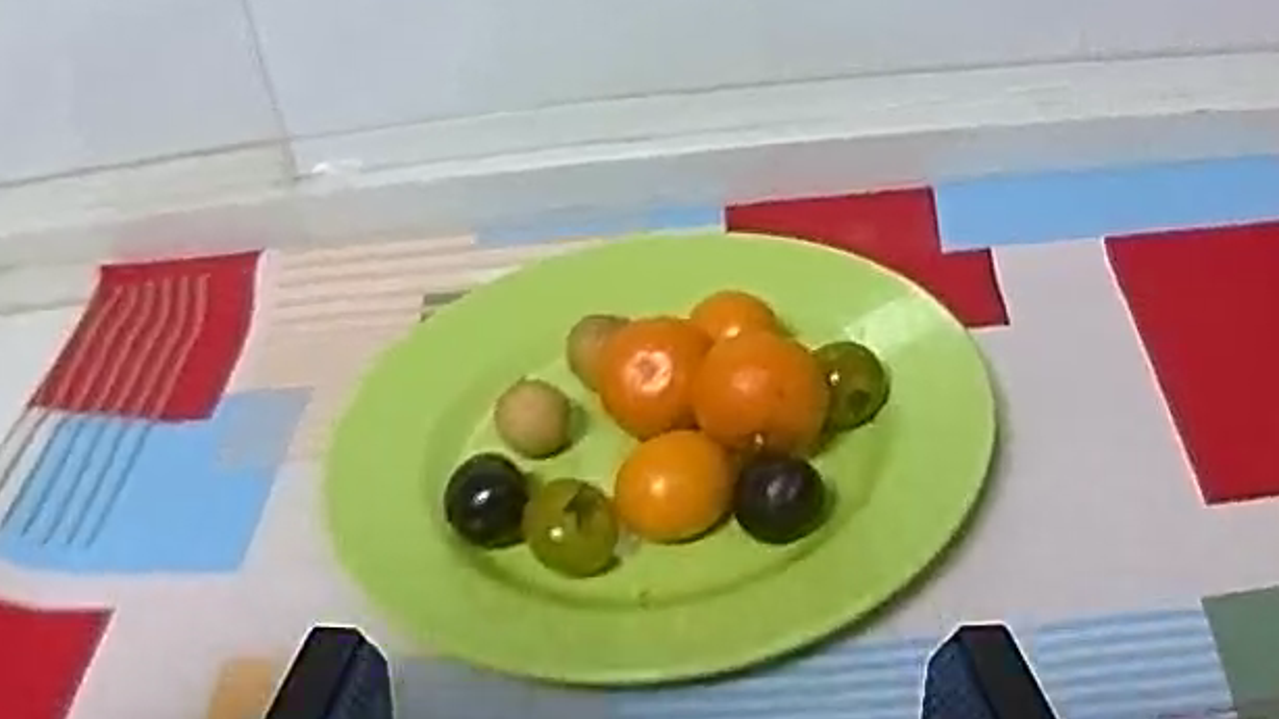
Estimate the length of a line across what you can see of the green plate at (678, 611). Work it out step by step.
Real size ≈ 21.3 cm
Edge pixels: (327, 487), (993, 431)
Size in pixels = sqrt((993 - 327)^2 + (487 - 431)^2) = 668 px
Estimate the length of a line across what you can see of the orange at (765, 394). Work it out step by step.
Real size ≈ 4.1 cm
Edge pixels: (692, 394), (828, 394)
Size in pixels = 828 - 692 = 136 px
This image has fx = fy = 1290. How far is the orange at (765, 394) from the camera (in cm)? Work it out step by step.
Distance = focal length * real size / size in pixels = 1290 * 4.1 / 136 = 38.9 cm
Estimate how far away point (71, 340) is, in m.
0.518
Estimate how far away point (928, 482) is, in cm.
37.3
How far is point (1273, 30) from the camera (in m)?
0.482
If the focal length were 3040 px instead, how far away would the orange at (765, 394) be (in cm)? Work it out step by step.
Distance = focal length * real size / size in pixels = 3040 * 4.1 / 136 = 91.6 cm
